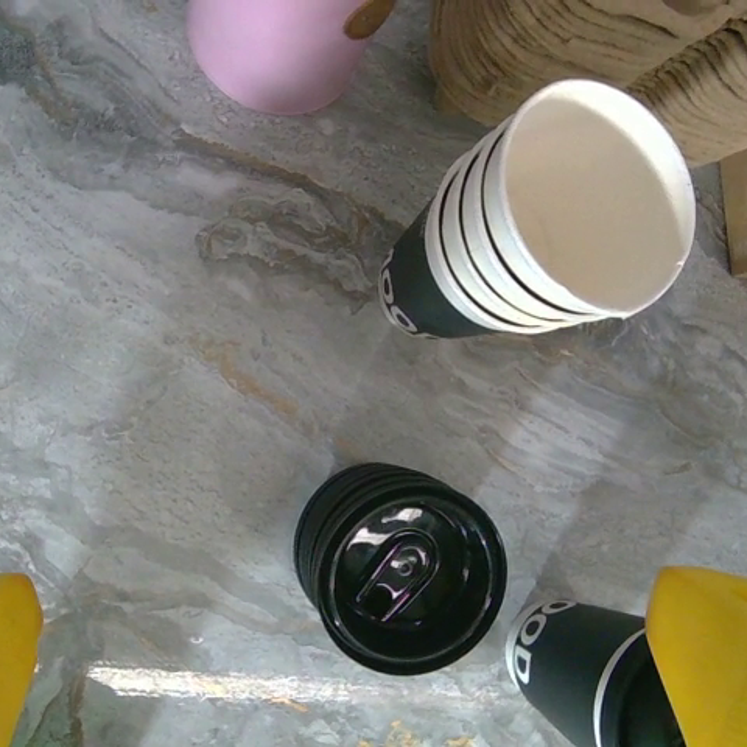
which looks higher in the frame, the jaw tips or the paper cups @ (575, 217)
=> the paper cups @ (575, 217)
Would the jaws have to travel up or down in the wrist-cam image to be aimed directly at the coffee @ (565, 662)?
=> down
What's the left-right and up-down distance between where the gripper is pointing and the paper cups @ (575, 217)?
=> 4.4 inches right / 0.6 inches up
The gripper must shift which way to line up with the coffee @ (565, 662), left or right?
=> right
